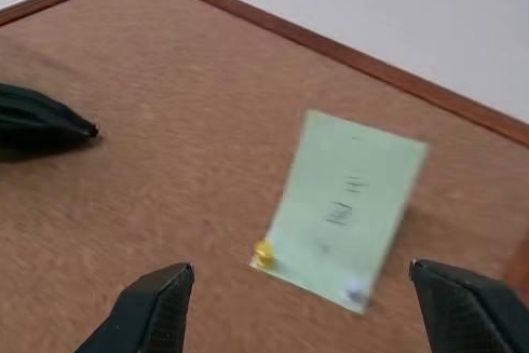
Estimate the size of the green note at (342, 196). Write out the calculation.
Actual size: about 7.3 cm
Endpoints: (308, 288), (369, 127)
Size in the image = sqrt((369 - 308)^2 + (288 - 127)^2) = 172 px
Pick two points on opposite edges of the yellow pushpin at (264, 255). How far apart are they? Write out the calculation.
Actual size: about 1.2 cm
Endpoints: (262, 241), (267, 268)
Size in the image = sqrt((267 - 262)^2 + (268 - 241)^2) = 27 px
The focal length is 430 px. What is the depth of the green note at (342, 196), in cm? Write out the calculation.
Depth = focal length * actual size / size in the image = 430 * 7.3 / 172 = 18.2 cm
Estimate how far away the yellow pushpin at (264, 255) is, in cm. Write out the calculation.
Depth = focal length * actual size / size in the image = 430 * 1.2 / 27 = 19.1 cm
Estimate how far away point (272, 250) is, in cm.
18.9
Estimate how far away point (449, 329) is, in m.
0.085
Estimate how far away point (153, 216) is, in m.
0.201
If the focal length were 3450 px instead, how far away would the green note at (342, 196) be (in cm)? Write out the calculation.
Depth = focal length * actual size / size in the image = 3450 * 7.3 / 172 = 146.4 cm
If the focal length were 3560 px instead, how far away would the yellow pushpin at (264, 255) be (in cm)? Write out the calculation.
Depth = focal length * actual size / size in the image = 3560 * 1.2 / 27 = 158.2 cm
